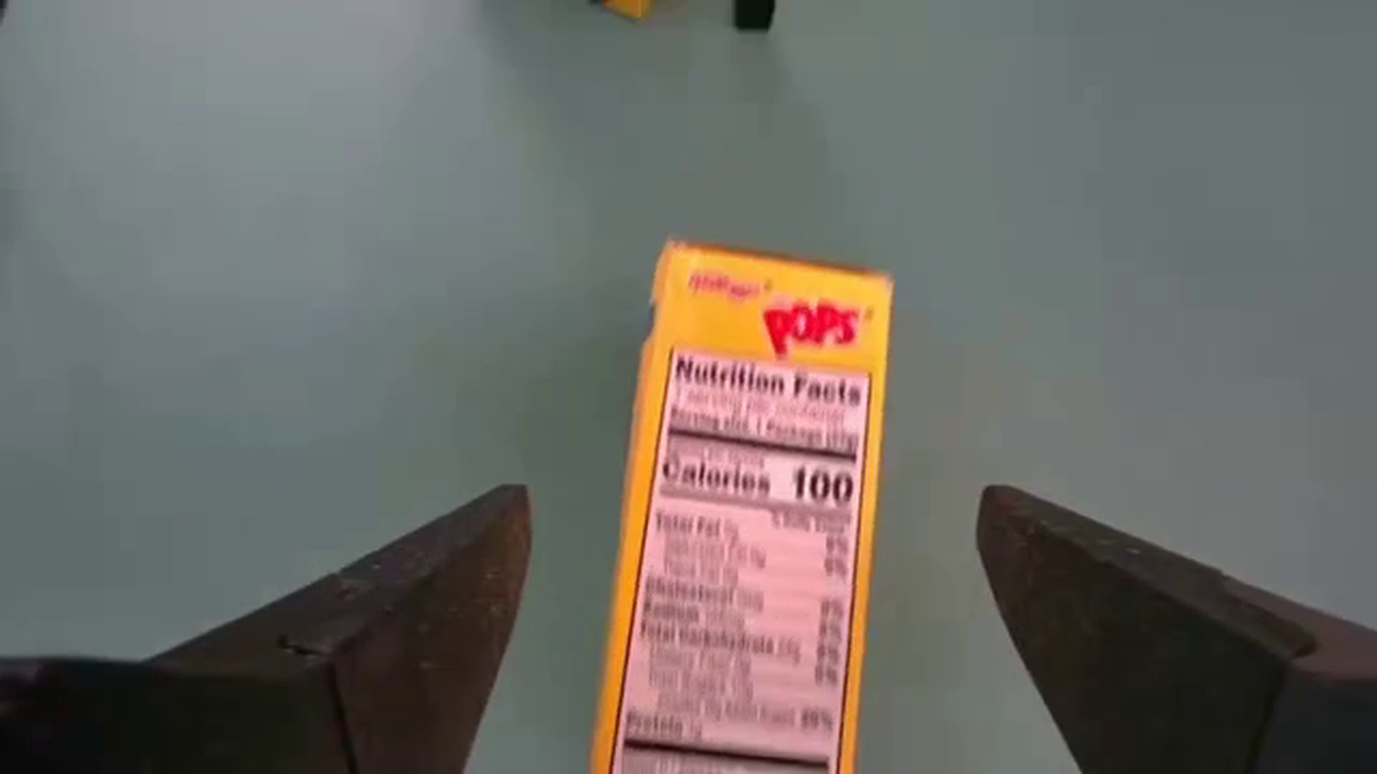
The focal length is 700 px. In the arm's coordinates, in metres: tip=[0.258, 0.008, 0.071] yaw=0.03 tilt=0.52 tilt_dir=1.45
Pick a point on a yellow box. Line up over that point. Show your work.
Yellow box: at (754, 465)
Where the gripper would land: (749, 515)
Gap right in the picture: about 0.001 m
Gap up in the picture: about 0.008 m
Picture right, in the arm's axes = (cos(yaw), sin(yaw)) = (cos(0.03), sin(0.03)) = (1.000, 0.030)
Picture up, in the arm's axes = (-sin(yaw), cos(yaw)) = (-0.030, 1.000)
Move = gap right * picture right + gap up * picture up = 0.001 * (1.000, 0.030) + 0.008 * (-0.030, 1.000) = (0.001, 0.008) m
Target = tip + move = (0.258, 0.008) + (0.001, 0.008) = (0.259, 0.016) m
Length of the move = sqrt(0.001^2 + 0.008^2) = 0.008 m
Lined up to begin with (within 0.02 m)? 0.008 < 0.02, so yes
